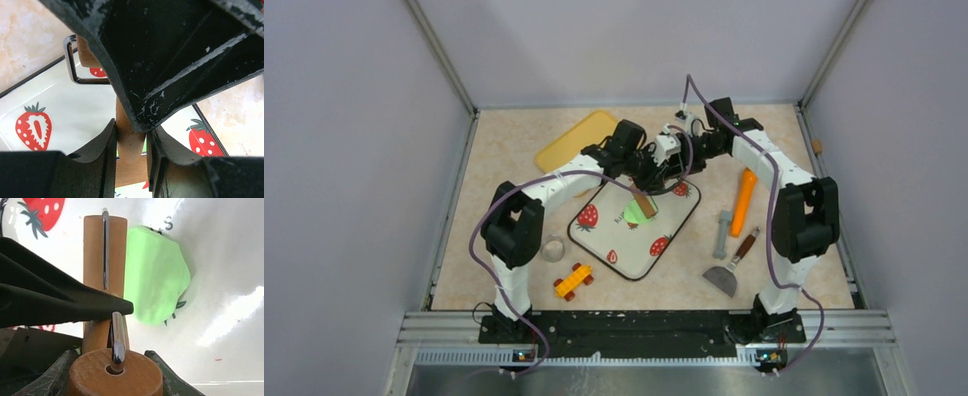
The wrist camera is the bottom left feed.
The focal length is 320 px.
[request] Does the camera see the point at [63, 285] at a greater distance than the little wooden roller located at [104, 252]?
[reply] No
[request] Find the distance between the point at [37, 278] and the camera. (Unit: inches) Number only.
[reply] 5.8
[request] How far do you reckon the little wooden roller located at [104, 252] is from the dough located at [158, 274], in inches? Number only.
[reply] 3.3
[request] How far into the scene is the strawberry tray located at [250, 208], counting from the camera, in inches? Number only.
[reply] 9.1
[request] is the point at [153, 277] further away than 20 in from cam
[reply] No
